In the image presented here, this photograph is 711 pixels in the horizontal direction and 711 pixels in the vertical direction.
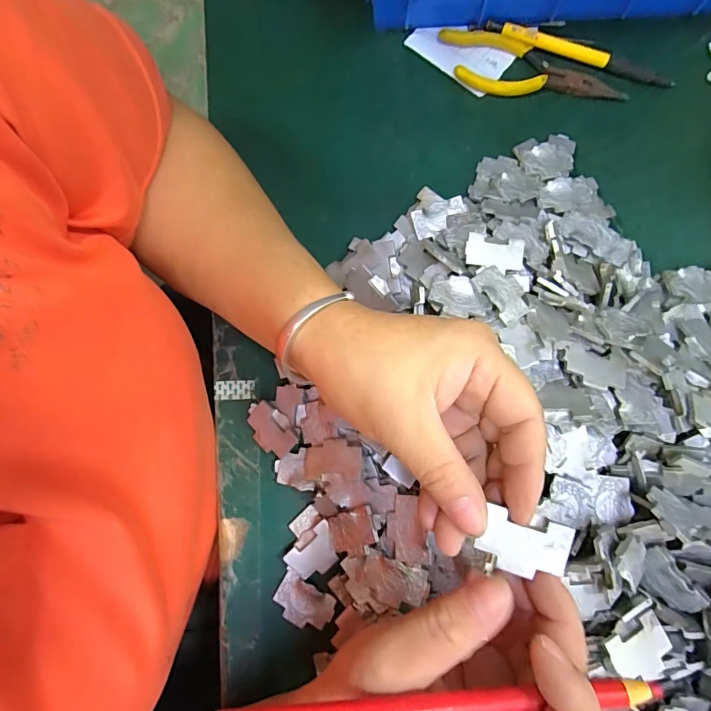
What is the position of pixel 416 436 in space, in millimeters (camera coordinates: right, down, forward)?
(24, 32, 170)

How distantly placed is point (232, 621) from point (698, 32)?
21.01 inches

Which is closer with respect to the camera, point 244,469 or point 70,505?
point 70,505

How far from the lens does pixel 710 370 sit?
0.269 m

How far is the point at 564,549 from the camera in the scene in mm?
170

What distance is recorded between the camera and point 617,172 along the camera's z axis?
322mm

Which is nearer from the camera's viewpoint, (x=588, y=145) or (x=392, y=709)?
(x=392, y=709)

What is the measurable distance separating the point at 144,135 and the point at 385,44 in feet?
0.736

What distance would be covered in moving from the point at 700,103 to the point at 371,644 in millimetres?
422

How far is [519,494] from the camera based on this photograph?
17.1 centimetres

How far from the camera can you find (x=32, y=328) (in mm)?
149

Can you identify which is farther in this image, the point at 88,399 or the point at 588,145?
the point at 588,145

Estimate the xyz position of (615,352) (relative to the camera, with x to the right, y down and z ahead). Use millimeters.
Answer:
(153, -2, 255)

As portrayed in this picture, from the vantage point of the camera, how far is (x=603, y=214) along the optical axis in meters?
0.291

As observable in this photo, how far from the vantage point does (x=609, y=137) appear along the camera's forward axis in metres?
0.320

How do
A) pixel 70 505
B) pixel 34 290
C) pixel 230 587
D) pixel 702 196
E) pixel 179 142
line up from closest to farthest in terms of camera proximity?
1. pixel 34 290
2. pixel 70 505
3. pixel 179 142
4. pixel 230 587
5. pixel 702 196

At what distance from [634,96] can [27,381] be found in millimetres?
417

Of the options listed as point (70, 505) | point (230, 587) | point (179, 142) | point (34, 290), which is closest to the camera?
point (34, 290)

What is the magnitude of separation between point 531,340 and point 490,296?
0.035m

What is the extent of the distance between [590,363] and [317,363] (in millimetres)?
163

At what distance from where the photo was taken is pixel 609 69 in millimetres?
320

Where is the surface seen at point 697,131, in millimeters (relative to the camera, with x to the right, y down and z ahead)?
(252, -165, 321)

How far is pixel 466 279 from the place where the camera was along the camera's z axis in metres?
0.257
